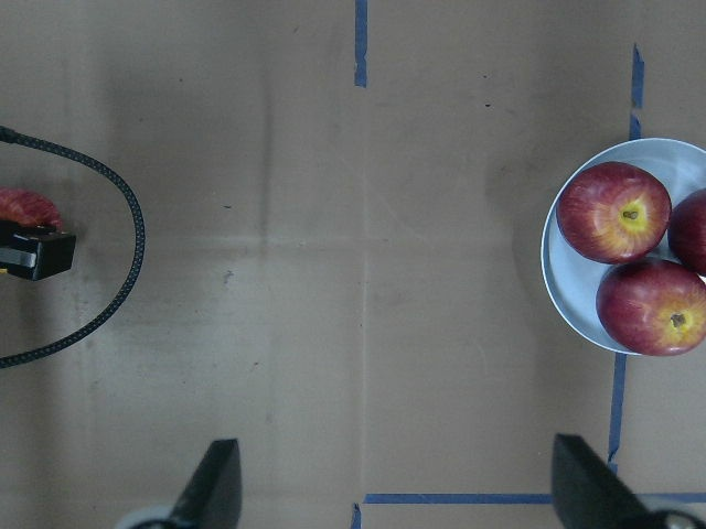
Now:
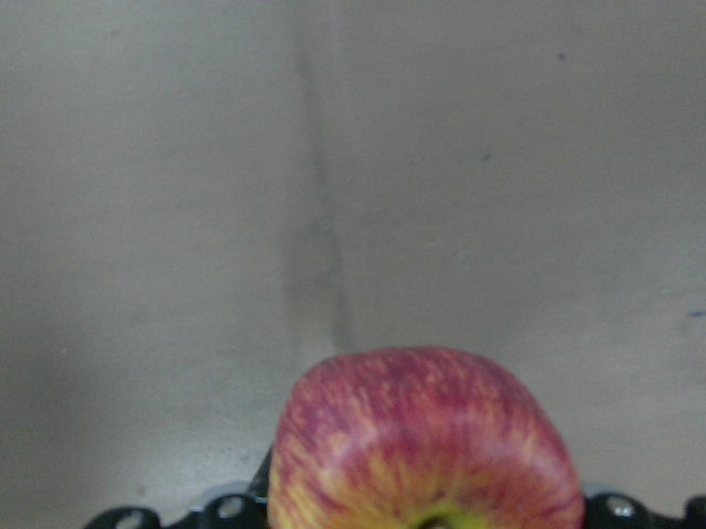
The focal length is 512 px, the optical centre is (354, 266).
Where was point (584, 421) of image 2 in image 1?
[236, 260]
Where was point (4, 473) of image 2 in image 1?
out of view
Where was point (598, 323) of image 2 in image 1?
[252, 209]
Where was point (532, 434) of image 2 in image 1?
moved
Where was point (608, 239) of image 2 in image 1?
[265, 165]
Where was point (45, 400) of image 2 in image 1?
out of view
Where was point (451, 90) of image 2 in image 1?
[192, 68]
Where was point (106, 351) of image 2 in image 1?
out of view
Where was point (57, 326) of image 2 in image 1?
out of view
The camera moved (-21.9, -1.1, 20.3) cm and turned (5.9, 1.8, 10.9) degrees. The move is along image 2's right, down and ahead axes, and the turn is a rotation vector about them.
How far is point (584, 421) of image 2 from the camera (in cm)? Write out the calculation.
Same point in image 1: (236, 260)
Lens distortion: small
Without the rotation = (236, 260) rotated by (-5.9, -1.8, -10.9) degrees = (224, 337)
Disparity in x = 224 − 584 = -360 px
Pixels from centre = 224 − 354 = -130 px
Depth = (focal length × move right − pixels from centre × move ahead) ÷ disparity = (512 × (-21.9) − (-130) × 20.3) ÷ (-360) = (-11212.8 − (-2639)) ÷ (-360) = -8573.8 ÷ (-360) = 23.8 cm
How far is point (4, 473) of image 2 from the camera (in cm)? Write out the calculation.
Same point in image 1: out of view, so can't triangulate
Depth ≈ 22.6 cm
